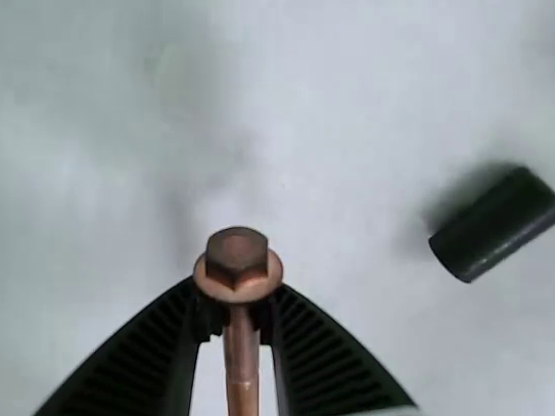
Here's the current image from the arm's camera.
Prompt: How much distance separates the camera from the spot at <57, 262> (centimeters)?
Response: 15.0 centimeters

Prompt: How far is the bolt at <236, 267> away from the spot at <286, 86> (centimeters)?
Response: 4.8 centimeters

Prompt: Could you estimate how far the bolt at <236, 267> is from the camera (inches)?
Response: 4.3 inches

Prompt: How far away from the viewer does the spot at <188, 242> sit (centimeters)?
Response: 14.7 centimeters

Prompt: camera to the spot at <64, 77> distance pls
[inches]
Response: 4.6 inches

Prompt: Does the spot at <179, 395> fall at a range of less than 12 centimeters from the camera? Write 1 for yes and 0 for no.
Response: 1

